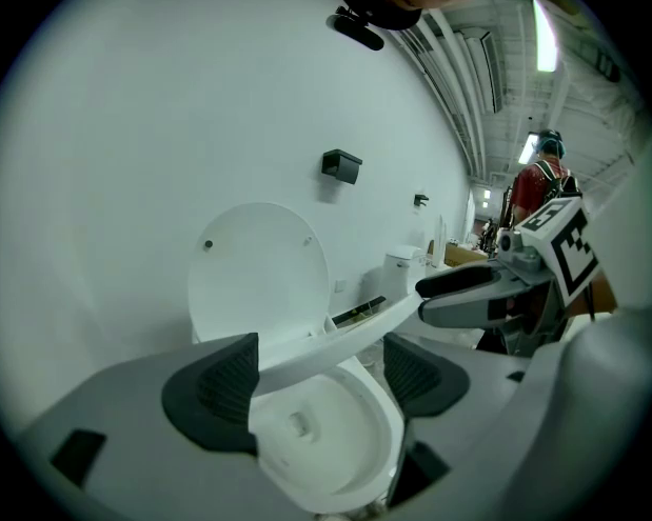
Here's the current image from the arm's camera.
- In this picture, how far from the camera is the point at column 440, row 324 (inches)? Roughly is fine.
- I'd say 5 in.
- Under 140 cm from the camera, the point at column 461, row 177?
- No.
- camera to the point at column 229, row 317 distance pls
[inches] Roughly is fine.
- It's about 13 in away.
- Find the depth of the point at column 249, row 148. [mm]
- Maybe 485 mm.
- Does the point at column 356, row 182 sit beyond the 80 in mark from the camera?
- No.
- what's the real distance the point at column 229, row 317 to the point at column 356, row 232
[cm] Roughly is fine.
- approx 85 cm
